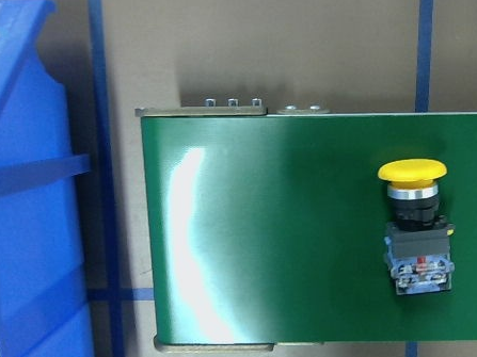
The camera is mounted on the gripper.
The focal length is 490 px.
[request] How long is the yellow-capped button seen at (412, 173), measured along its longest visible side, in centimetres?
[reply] 4.1 cm.
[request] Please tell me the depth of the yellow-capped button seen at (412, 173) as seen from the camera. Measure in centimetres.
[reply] 30.0 cm.
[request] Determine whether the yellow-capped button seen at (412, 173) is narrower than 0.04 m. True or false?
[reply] True.
